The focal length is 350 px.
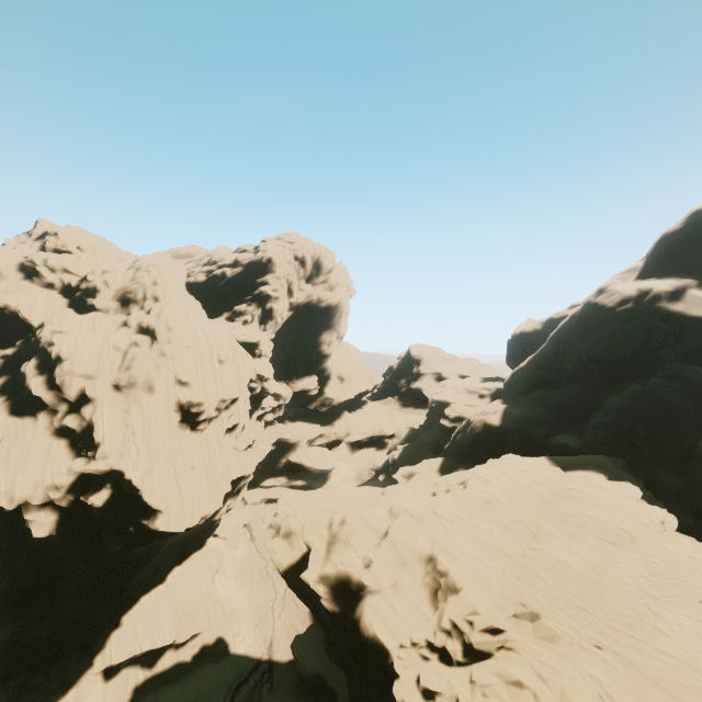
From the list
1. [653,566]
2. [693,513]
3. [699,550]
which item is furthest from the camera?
[693,513]

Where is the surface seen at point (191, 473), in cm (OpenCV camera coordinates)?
(-1738, 1332, 3822)

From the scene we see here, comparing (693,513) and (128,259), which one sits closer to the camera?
(693,513)

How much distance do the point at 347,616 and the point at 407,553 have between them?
18.1 ft

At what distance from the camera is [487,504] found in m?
28.3

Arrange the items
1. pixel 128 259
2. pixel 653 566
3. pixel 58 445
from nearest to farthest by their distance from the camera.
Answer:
pixel 653 566 < pixel 58 445 < pixel 128 259

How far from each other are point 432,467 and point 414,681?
1174 inches

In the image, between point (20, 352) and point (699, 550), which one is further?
point (20, 352)

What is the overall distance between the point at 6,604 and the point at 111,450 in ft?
44.7

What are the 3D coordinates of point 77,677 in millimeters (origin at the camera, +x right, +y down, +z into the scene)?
(-24865, 29648, 31891)

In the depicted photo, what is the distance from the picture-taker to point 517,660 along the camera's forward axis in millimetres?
17766

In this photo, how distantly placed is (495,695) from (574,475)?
20.2 meters

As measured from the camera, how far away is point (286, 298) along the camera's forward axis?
2539 inches

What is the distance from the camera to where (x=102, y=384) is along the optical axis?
122 feet

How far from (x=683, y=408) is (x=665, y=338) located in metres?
8.04

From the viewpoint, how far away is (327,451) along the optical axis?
7138cm

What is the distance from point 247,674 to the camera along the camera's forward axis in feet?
121

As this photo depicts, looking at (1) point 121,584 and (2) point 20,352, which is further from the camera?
(2) point 20,352

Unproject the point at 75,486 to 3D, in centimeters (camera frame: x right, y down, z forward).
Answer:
(-2455, 1205, 3123)

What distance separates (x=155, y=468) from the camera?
110ft

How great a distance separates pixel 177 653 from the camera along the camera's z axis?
36812 millimetres

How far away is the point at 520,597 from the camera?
20594 mm

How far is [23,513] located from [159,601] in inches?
779
